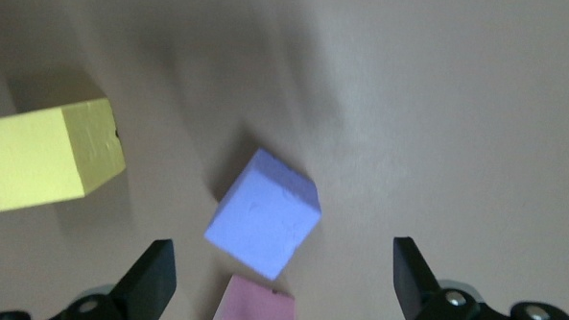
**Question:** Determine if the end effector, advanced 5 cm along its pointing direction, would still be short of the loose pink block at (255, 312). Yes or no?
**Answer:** yes

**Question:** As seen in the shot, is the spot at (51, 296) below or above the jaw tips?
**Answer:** below

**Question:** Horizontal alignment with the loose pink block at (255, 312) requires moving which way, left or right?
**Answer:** left

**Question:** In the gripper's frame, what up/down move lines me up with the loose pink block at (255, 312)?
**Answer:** down by 10.9 cm

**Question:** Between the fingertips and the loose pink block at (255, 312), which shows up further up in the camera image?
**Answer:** the fingertips

